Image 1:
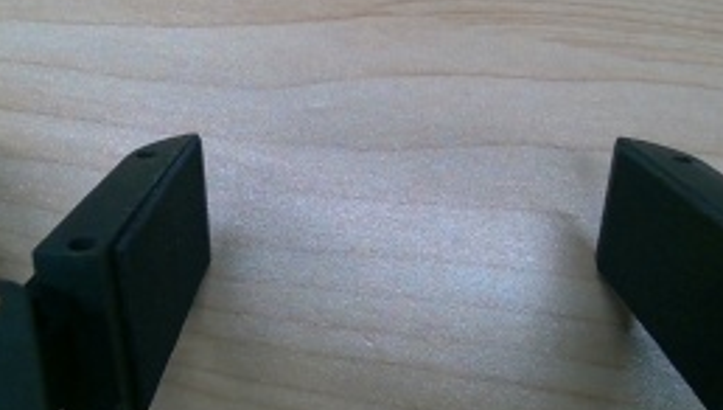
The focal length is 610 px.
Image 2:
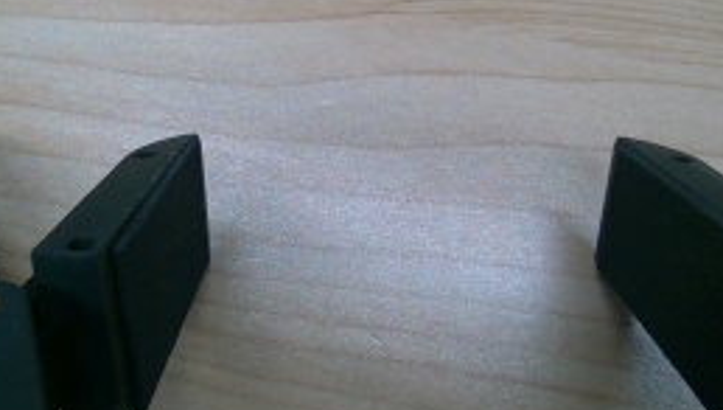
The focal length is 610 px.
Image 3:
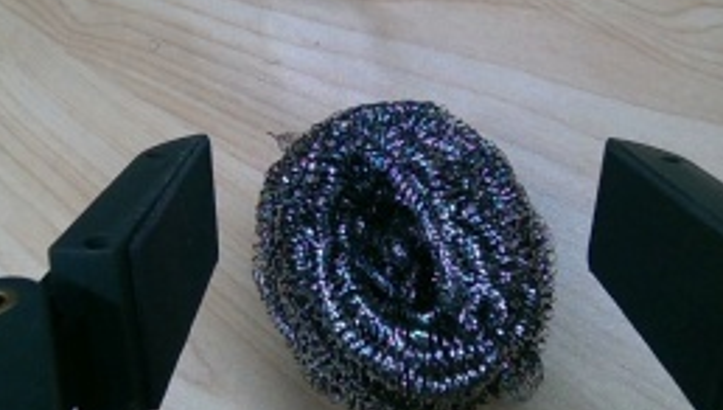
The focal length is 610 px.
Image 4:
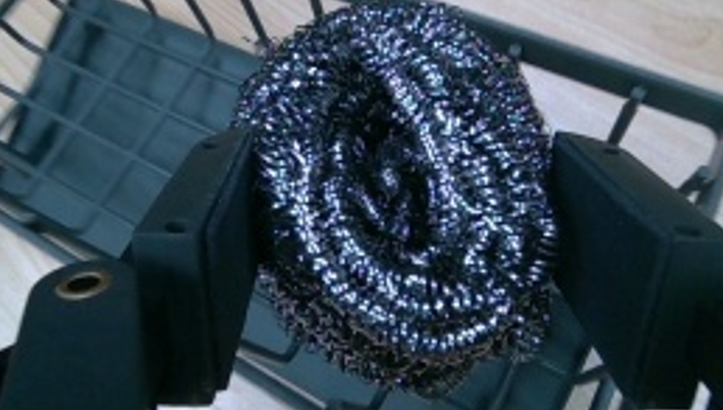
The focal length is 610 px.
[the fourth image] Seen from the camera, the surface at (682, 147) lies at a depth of 22.4 cm.
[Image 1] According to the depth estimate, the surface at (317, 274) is 10.8 cm from the camera.
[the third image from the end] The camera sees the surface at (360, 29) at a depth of 12.9 cm.
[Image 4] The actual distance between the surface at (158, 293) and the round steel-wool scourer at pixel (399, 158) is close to 4.2 cm.
